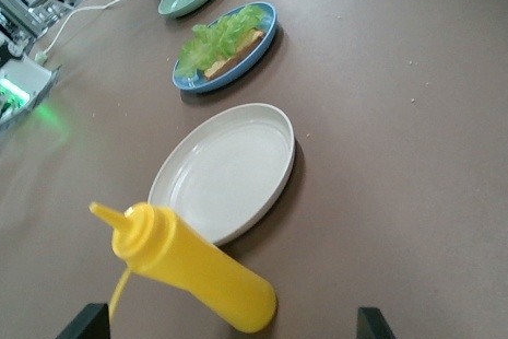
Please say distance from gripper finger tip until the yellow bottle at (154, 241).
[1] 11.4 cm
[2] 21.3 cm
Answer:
[1] 11.4 cm
